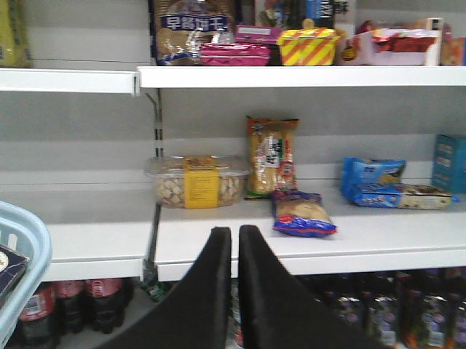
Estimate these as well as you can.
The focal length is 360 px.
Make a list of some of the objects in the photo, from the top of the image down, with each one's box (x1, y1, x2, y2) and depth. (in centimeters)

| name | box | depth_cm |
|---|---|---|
| brown snack bag | [153, 0, 234, 65] | 75.1 |
| yellow bag | [0, 0, 31, 68] | 70.9 |
| pink box | [236, 25, 282, 44] | 68.2 |
| yellow red striped package | [277, 28, 339, 65] | 57.1 |
| brown snack bag | [246, 119, 299, 198] | 87.0 |
| teal box | [431, 135, 466, 193] | 93.2 |
| clear plastic nut container | [145, 156, 250, 209] | 76.9 |
| blue snack package | [341, 157, 406, 200] | 88.4 |
| blue snack package | [350, 183, 452, 209] | 80.8 |
| blue snack package | [271, 190, 336, 238] | 69.3 |
| light blue plastic basket | [0, 201, 52, 349] | 34.7 |
| dark soda bottle | [85, 278, 125, 334] | 70.4 |
| dark soda bottle | [122, 278, 134, 307] | 72.4 |
| dark soda bottle | [53, 280, 85, 334] | 69.2 |
| dark soda bottle | [17, 282, 60, 349] | 68.5 |

